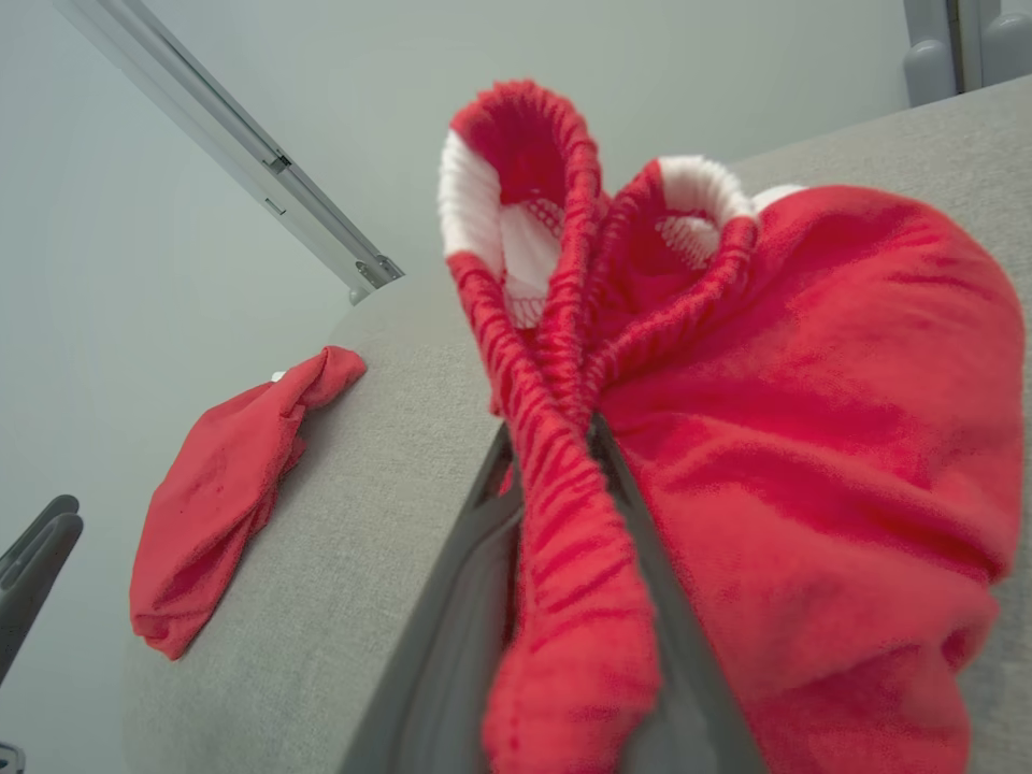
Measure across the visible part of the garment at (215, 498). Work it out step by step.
Real span ≈ 21.8 cm
Endpoints: (134, 629), (300, 363)
Span in the image = √((300 − 134)² + (629 − 363)²) = 314 px
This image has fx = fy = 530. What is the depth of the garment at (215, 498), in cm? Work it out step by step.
Depth = focal length × real span ÷ span in the image = 530 × 21.8 ÷ 314 = 36.8 cm
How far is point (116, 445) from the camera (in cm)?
75.9
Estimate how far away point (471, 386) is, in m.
0.350
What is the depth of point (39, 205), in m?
0.692
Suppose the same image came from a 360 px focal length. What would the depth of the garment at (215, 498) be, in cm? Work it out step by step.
Depth = focal length × real span ÷ span in the image = 360 × 21.8 ÷ 314 = 25.0 cm
